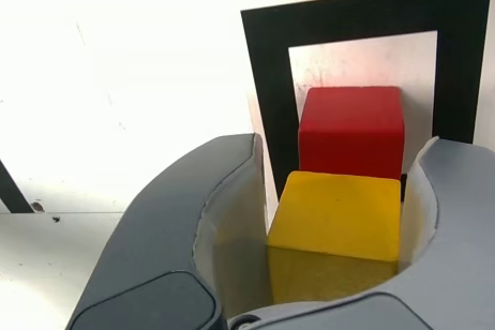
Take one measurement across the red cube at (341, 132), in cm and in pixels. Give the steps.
True size ≈ 3.9 cm
Edge pixels: (299, 132), (404, 132)
Size in pixels = 404 − 299 = 105 px
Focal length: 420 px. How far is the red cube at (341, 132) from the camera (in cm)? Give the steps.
Depth = focal length × true size / size in pixels = 420 × 3.9 / 105 = 15.6 cm
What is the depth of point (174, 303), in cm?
7.0
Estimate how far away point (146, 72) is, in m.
0.20
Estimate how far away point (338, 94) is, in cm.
18.3
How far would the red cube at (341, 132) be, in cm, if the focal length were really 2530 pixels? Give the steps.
Depth = focal length × true size / size in pixels = 2530 × 3.9 / 105 = 94.0 cm
